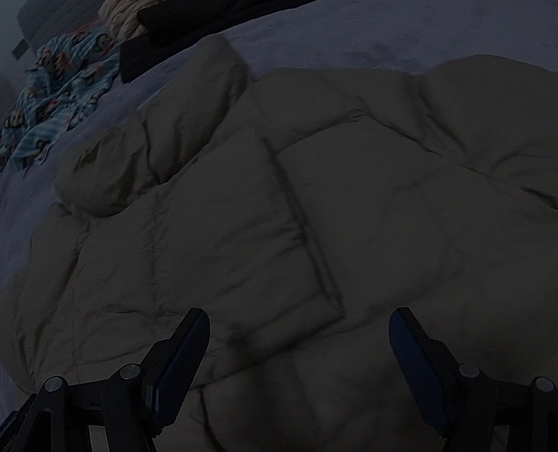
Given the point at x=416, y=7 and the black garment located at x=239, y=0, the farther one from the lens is the black garment located at x=239, y=0.
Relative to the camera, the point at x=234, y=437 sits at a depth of 12.2 cm.
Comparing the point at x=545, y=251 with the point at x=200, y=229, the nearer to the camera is the point at x=545, y=251.
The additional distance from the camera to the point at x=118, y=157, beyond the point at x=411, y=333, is 13.6 cm.
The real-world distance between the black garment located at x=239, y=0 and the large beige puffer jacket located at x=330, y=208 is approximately 48.0 cm.
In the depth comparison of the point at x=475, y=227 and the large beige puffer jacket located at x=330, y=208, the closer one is the point at x=475, y=227.
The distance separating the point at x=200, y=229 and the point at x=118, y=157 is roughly 12.2 cm.
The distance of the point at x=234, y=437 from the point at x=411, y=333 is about 11.0 cm.
